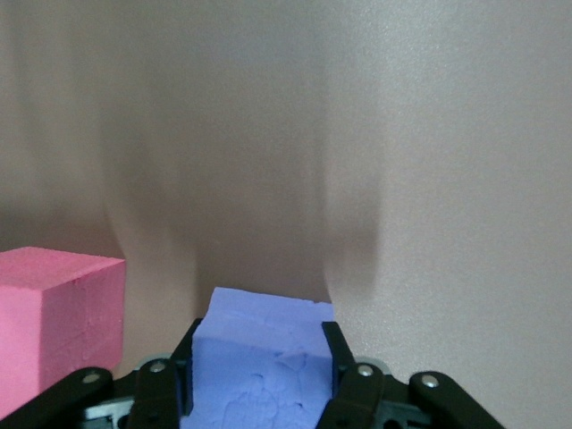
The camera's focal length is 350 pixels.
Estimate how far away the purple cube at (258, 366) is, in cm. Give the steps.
Physical size: about 5.0 cm
Endpoints: (193, 356), (331, 378)
Size in the image = sqrt((331 - 193)^2 + (378 - 356)^2) = 140 px
Depth = focal length * physical size / size in the image = 350 * 5.0 / 140 = 12.5 cm
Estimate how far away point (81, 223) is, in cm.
19.1
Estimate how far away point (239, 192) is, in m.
0.181
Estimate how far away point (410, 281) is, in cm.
17.7
